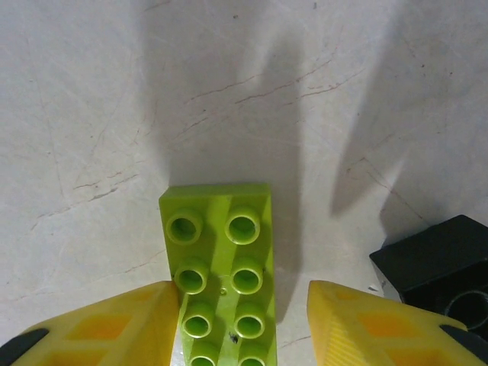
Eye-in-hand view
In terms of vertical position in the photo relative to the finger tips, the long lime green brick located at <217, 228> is further up.
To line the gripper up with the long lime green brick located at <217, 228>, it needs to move 0.7 cm left.
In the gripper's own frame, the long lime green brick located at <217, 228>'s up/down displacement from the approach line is 2.4 cm up.
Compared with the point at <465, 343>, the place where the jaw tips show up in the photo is higher.
